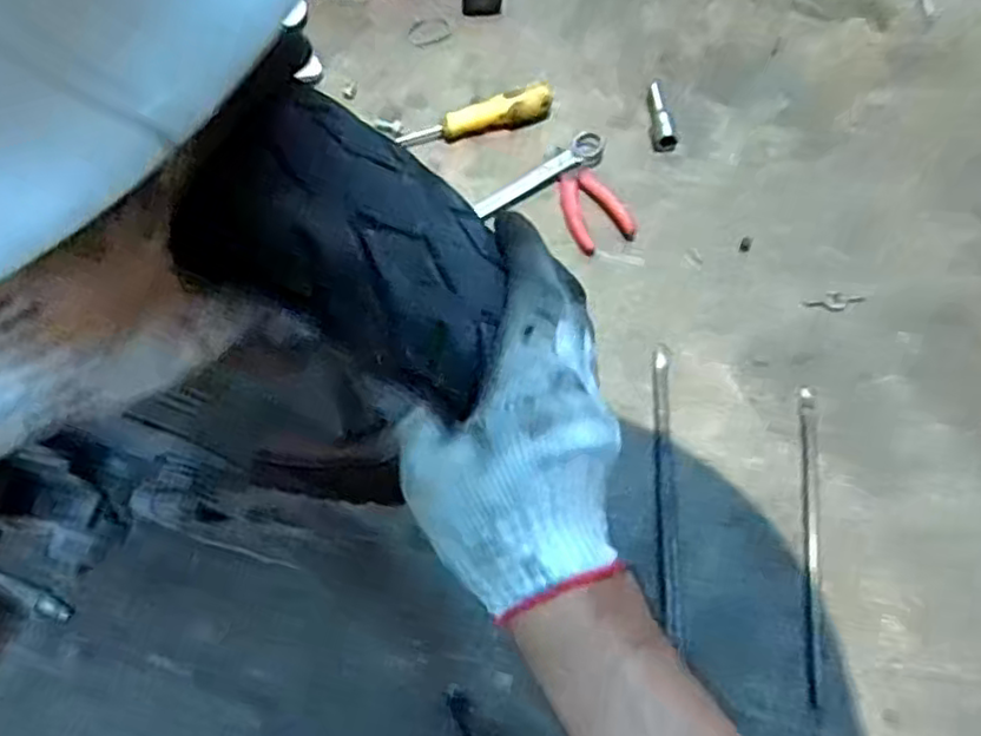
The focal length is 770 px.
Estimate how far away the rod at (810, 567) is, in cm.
59.8
